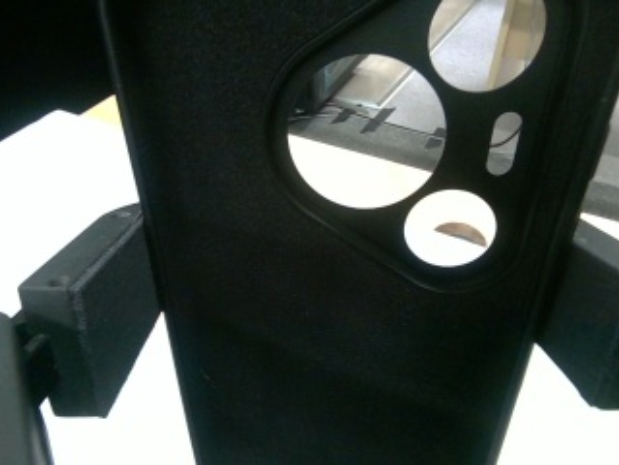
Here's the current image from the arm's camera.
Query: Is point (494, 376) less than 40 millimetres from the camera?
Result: No.
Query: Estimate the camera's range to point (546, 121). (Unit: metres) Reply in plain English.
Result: The distance between the lens and point (546, 121) is 0.064 metres.
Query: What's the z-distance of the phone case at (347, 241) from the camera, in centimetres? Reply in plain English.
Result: The estimated depth of the phone case at (347, 241) from the camera is 7.6 centimetres.
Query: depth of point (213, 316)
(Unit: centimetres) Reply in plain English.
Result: The camera is separated from point (213, 316) by 8.4 centimetres.
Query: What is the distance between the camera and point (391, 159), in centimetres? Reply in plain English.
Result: Point (391, 159) appears at a camera distance of 153.0 centimetres.
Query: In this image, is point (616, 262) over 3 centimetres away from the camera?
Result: Yes.
